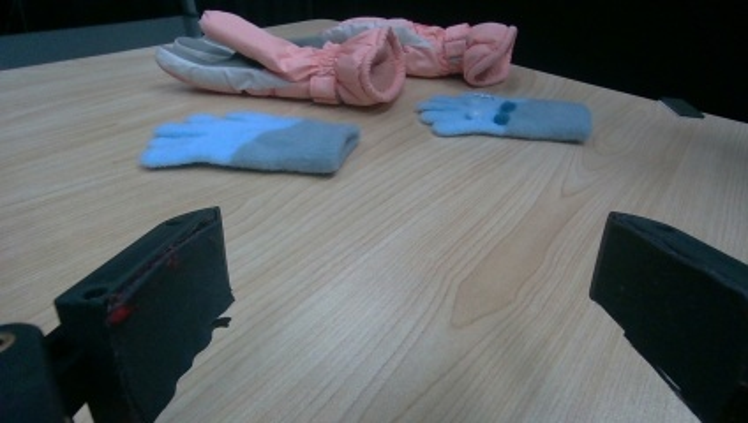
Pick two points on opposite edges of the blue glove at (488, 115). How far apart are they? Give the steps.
Actual size ≈ 12.9 cm
Endpoints: (420, 112), (589, 121)
Apparent size = √((589 - 420)² + (121 - 112)²) = 169 px
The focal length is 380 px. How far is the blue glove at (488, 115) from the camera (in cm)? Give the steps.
Depth = focal length × actual size / apparent size = 380 × 12.9 / 169 = 29.0 cm
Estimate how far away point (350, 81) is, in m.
0.295
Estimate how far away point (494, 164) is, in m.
0.259
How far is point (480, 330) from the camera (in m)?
0.151
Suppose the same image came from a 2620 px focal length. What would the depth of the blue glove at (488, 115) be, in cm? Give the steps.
Depth = focal length × actual size / apparent size = 2620 × 12.9 / 169 = 200.0 cm
